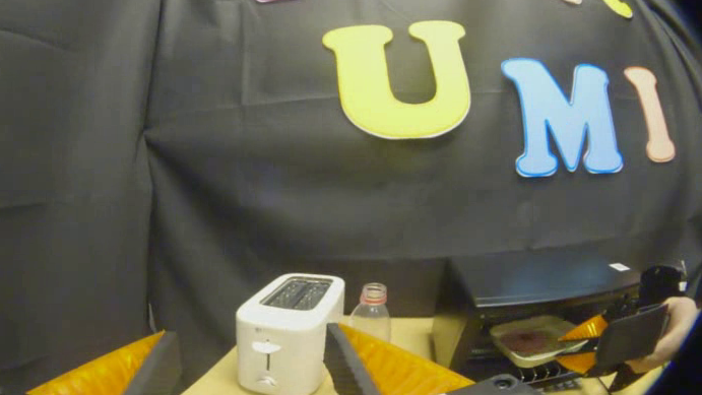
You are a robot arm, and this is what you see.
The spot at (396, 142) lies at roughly 0.708 metres from the camera.
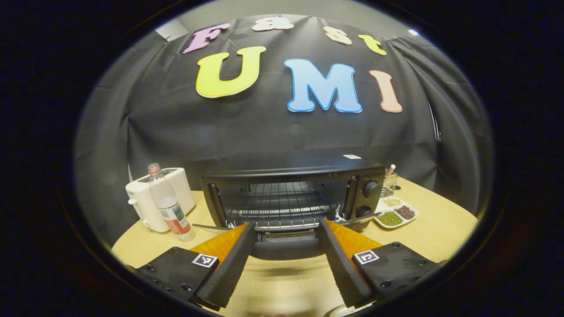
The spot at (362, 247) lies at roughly 0.075 metres from the camera.
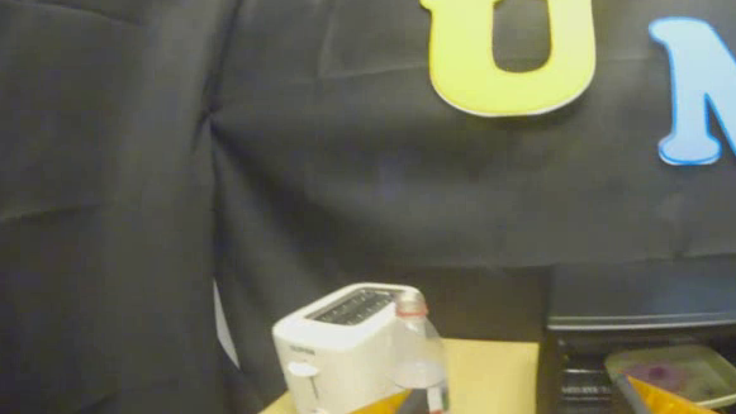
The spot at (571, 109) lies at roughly 0.596 metres from the camera.
